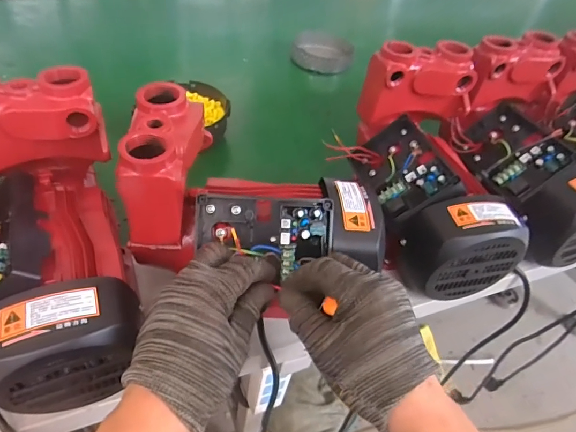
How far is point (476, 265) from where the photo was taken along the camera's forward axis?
0.432 m

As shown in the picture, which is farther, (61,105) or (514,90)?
(514,90)

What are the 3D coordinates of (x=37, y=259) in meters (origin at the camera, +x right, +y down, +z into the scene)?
(-0.196, 0.034, 0.302)

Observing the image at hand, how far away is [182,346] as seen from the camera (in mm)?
264

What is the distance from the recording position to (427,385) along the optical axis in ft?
0.933

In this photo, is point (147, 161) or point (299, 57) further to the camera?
point (299, 57)

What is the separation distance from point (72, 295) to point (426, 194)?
34.6 cm

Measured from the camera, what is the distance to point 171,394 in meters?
0.253

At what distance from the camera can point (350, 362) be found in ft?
0.941

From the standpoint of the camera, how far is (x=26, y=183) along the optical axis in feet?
1.134

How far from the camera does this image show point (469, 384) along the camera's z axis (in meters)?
1.245

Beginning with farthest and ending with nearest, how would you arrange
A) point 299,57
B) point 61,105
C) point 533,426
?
point 533,426
point 299,57
point 61,105

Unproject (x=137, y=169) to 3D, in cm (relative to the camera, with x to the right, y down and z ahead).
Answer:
(-11.1, -3.4, 29.1)

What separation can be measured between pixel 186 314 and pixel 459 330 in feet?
4.173

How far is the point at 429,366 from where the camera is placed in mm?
286

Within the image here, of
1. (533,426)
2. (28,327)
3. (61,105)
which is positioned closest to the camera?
(28,327)

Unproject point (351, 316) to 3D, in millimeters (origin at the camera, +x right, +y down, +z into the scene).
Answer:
(45, 72, 294)

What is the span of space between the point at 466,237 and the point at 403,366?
0.591ft

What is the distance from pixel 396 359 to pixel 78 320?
224 millimetres

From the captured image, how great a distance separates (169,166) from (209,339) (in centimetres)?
12.9

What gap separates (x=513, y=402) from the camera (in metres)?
1.210

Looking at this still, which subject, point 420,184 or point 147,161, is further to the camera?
point 420,184

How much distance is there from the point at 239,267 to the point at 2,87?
0.825ft
